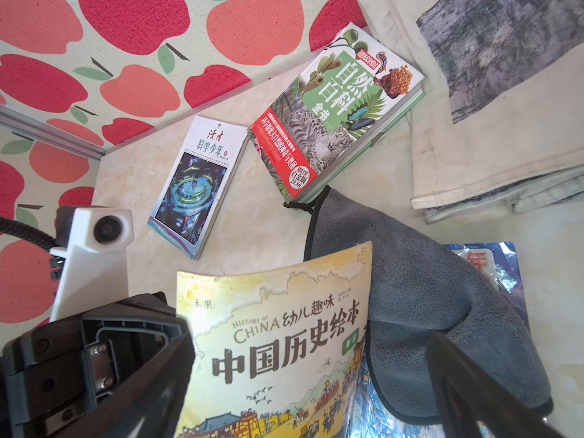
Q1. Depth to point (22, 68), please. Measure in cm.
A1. about 52.7 cm

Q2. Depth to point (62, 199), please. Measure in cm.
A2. about 71.5 cm

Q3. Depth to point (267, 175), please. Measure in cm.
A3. about 45.4 cm

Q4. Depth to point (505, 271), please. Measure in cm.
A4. about 23.2 cm

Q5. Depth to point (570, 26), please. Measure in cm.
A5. about 22.3 cm

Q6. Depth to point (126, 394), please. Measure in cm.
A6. about 6.8 cm

